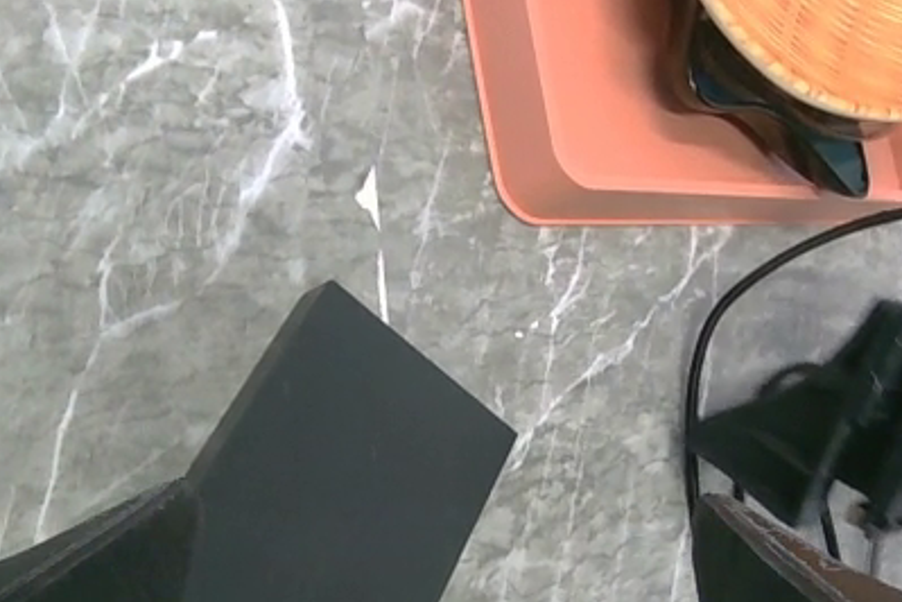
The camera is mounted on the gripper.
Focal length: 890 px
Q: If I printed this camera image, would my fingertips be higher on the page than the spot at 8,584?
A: yes
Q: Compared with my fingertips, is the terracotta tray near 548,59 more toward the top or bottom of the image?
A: top
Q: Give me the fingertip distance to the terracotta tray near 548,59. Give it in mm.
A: approximately 288 mm
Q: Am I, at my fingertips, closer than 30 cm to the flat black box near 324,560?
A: yes
